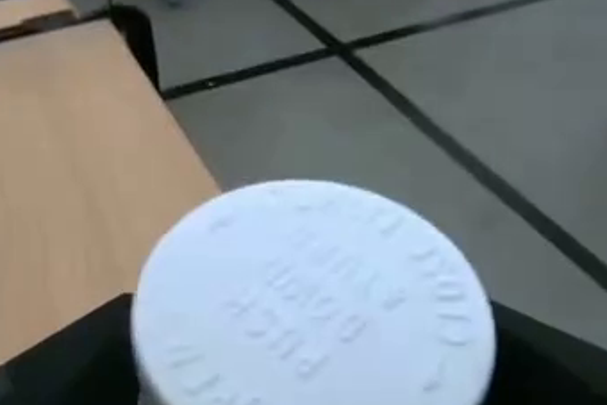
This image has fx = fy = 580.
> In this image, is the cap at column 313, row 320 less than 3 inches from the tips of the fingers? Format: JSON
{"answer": true}
